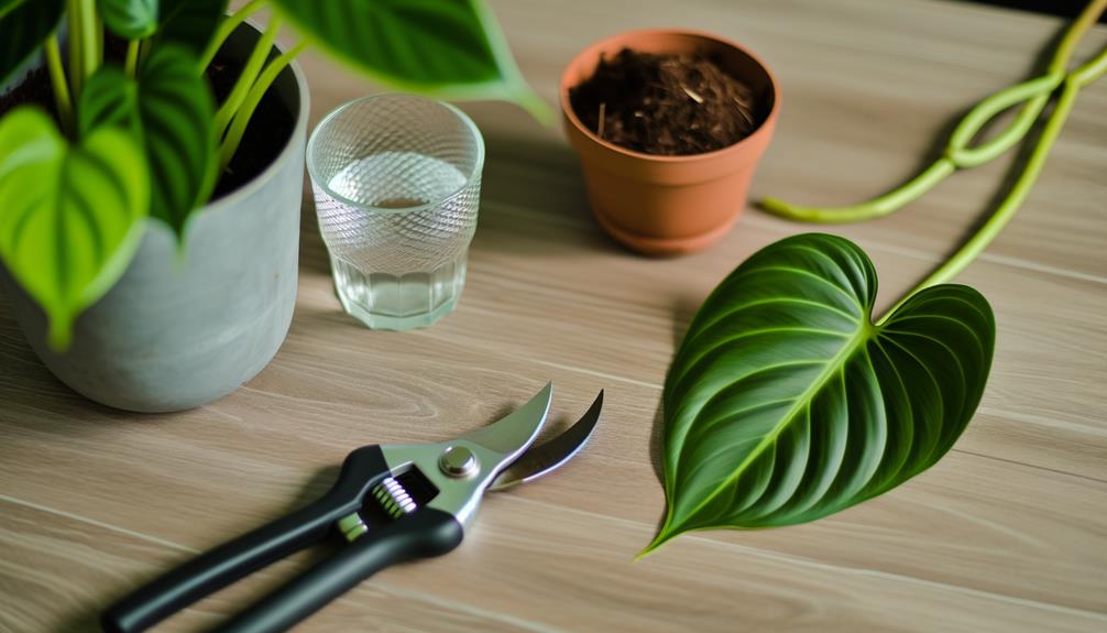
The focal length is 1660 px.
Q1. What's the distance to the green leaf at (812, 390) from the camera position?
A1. Depth: 71 centimeters.

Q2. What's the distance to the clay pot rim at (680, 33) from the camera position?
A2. Depth: 81 centimeters.

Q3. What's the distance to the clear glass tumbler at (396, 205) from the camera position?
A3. Depth: 77 centimeters.

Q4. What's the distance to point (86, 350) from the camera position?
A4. Depth: 66 centimeters.

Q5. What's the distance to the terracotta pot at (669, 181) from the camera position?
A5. Depth: 75 centimeters.

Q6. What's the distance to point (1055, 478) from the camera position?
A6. Depth: 71 centimeters.

